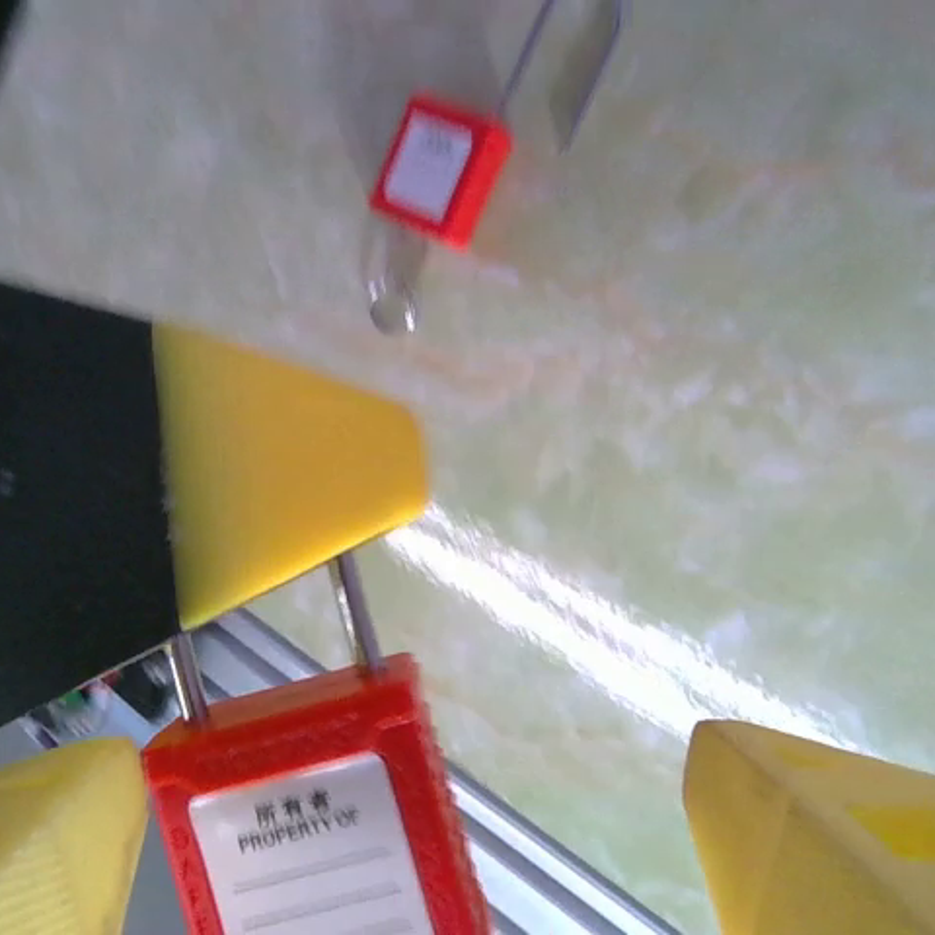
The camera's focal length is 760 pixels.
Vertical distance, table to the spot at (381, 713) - 19.8 cm
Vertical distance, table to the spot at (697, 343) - 0.0 cm
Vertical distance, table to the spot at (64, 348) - 22.3 cm
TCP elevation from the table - 20.2 cm
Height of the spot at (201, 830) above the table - 21.0 cm
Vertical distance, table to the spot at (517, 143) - 0.0 cm
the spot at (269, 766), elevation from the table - 20.6 cm
